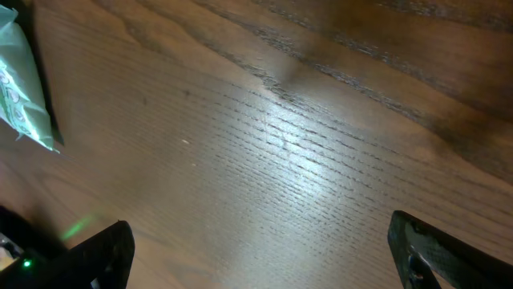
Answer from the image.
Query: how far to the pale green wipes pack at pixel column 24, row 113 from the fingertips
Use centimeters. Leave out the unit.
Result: 23.4
